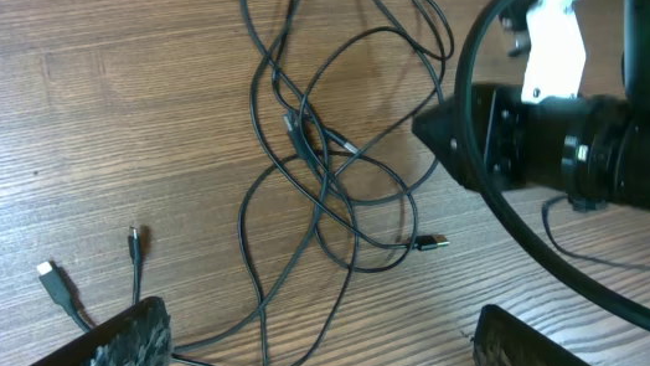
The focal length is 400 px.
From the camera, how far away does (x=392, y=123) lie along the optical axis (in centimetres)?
35.8

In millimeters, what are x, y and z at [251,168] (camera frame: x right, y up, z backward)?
(-59, 12, -322)

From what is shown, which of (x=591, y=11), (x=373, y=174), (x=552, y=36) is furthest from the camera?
(x=591, y=11)

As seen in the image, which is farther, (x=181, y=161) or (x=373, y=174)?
(x=373, y=174)

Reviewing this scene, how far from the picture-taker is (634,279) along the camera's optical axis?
42.5 cm

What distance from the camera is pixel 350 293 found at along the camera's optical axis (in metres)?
0.34

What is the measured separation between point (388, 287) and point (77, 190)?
0.836 feet

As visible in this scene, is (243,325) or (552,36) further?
(243,325)

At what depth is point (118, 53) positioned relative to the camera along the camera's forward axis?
11.83 inches

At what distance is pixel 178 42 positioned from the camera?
31.3 centimetres

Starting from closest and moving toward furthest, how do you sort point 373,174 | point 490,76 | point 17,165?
point 17,165
point 373,174
point 490,76

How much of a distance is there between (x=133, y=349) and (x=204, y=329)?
0.25 m

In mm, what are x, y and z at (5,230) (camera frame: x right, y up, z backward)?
(-218, -32, -274)

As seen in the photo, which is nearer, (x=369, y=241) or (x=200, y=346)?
(x=200, y=346)

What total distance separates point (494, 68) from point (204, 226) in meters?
0.31

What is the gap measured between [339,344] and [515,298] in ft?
0.59

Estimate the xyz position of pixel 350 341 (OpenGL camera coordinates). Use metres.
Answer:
(0.021, -0.132, -0.336)

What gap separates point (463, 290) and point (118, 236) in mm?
293

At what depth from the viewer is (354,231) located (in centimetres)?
34.1

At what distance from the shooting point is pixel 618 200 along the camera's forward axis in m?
0.20

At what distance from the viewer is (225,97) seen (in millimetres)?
320

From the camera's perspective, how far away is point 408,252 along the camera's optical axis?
1.160 feet

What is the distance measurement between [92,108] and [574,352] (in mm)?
488
